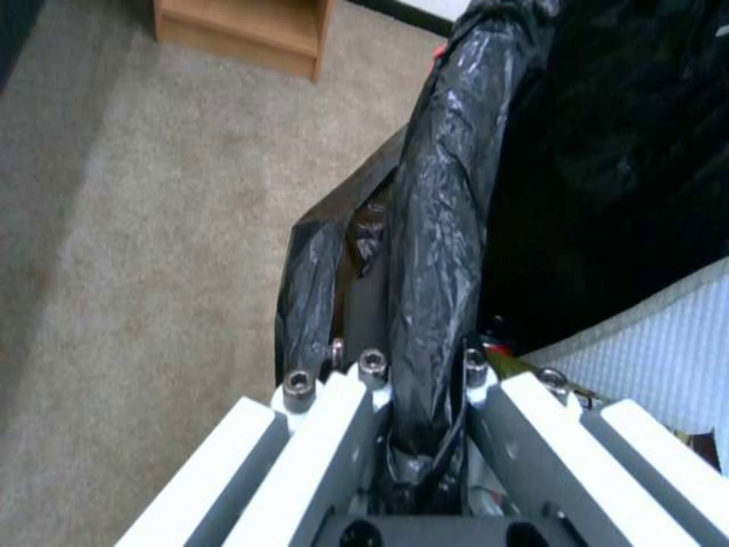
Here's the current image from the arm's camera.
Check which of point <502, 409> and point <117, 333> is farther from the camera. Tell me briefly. Point <117, 333>, I'd say.
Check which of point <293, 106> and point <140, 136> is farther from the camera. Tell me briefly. Point <293, 106>, I'd say.
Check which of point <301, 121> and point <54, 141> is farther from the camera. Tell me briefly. Point <301, 121>, I'd say.
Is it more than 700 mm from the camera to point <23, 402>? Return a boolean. False
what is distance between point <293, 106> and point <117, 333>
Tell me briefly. Somewhere around 566 mm.
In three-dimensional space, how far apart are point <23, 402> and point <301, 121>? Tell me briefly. About 665 mm, straight-line.
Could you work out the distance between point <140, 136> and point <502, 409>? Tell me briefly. About 841 mm apart.
